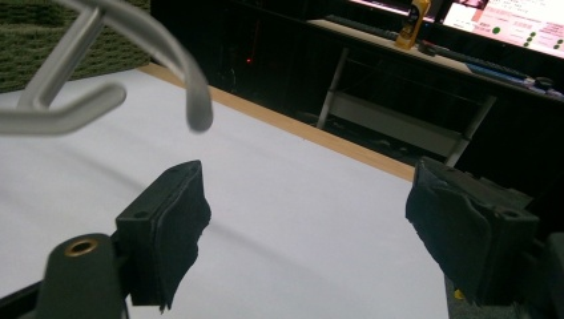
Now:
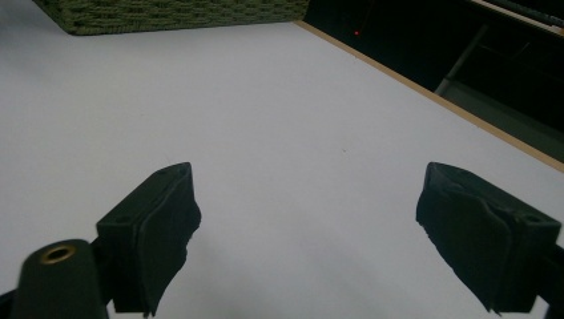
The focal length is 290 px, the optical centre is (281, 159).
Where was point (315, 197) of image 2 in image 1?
hidden
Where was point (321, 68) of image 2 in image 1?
[153, 111]
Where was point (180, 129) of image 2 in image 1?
out of view
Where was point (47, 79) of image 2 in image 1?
out of view
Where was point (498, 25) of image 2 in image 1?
[347, 44]
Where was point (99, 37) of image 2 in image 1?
out of view
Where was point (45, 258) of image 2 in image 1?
on the gripper
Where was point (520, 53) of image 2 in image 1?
[380, 62]
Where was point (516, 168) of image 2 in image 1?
[328, 169]
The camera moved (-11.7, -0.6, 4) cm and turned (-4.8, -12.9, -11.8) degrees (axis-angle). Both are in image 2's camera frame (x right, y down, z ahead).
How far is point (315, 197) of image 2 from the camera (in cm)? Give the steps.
Match in image 1: hidden, so can't triangulate
Depth ≈ 20.4 cm
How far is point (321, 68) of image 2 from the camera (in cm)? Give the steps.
Match in image 1: (153, 111)
Lens distortion: small
With the camera's turn undone = (153, 111) rotated by (4.8, 12.9, 11.8) degrees = (237, 72)
Parallax in x = 237 − 321 = -84 px
Pixels from centre = 237 − 281 = -44 px
Depth = (focal length × move right − pixels from centre × move ahead) ÷ parallax = (290 × (-11.7) − (-44) × 4) ÷ (-84) = (-3393 − (-176)) ÷ (-84) = -3217 ÷ (-84) = 38.3 cm
